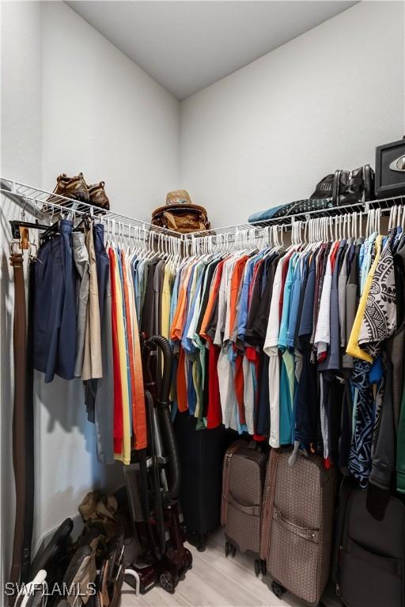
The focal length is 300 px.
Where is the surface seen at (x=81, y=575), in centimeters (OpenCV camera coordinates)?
(-51, 115, 125)

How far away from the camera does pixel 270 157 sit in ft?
7.01

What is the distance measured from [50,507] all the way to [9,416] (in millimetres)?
612

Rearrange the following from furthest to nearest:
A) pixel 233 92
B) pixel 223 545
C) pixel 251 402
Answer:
pixel 233 92 → pixel 223 545 → pixel 251 402

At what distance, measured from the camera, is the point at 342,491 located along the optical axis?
1.43 meters

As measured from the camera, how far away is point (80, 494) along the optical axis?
1.78m

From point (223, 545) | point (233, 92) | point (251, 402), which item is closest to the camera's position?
point (251, 402)

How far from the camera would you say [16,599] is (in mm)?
1242

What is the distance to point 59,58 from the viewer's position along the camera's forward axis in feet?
5.74

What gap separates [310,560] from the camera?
1409 millimetres

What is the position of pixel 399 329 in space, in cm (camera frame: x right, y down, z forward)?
(73, 9, 109)

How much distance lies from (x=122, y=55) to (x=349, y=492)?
3081 mm

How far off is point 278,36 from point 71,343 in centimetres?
239

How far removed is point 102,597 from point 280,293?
1.57 meters

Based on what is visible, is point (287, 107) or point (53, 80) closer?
point (53, 80)

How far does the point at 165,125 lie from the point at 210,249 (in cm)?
129

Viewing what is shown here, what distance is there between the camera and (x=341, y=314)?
1224 mm

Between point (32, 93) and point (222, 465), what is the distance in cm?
240

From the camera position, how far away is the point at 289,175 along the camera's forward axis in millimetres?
2055

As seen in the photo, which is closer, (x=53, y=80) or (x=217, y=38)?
(x=53, y=80)

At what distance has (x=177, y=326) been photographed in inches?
64.4

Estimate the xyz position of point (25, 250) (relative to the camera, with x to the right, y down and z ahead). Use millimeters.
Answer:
(-884, -263, 1481)

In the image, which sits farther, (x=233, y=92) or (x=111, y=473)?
(x=233, y=92)
